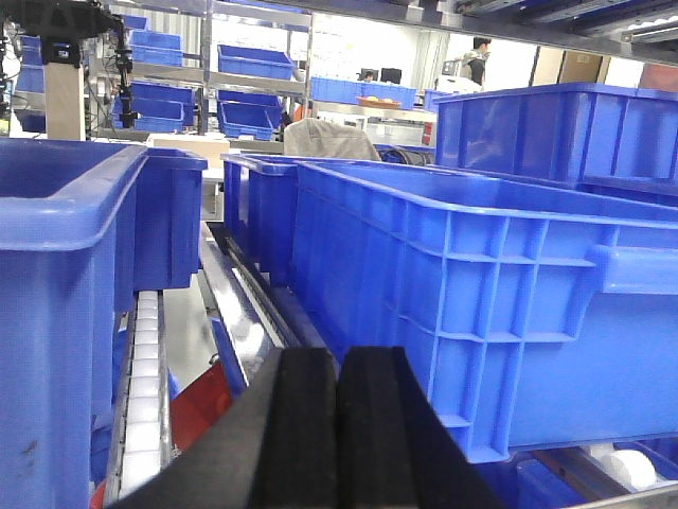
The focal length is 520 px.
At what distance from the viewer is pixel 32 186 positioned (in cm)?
60.6

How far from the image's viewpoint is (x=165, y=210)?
61.0 centimetres

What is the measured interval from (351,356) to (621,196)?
2.749 feet

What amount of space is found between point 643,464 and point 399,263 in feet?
0.783

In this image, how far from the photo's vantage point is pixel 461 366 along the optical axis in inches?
12.86

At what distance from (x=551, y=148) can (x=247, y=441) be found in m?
0.884

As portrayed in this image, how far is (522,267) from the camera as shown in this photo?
0.313m

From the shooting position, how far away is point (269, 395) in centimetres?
9.6

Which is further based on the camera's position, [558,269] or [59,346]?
[558,269]

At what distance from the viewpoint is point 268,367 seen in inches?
4.13

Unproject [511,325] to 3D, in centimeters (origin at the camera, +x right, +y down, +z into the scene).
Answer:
(11.6, 5.9, 32.8)

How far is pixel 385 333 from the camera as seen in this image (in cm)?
37.7

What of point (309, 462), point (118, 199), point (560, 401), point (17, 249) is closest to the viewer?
point (309, 462)

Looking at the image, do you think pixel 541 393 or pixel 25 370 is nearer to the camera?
pixel 25 370

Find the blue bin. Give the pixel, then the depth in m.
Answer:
(487, 297), 0.314 m

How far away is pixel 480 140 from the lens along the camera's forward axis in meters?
1.003

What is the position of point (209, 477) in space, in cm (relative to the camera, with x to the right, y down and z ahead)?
(-1.6, 3.4, 7.3)

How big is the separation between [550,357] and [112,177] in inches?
11.48
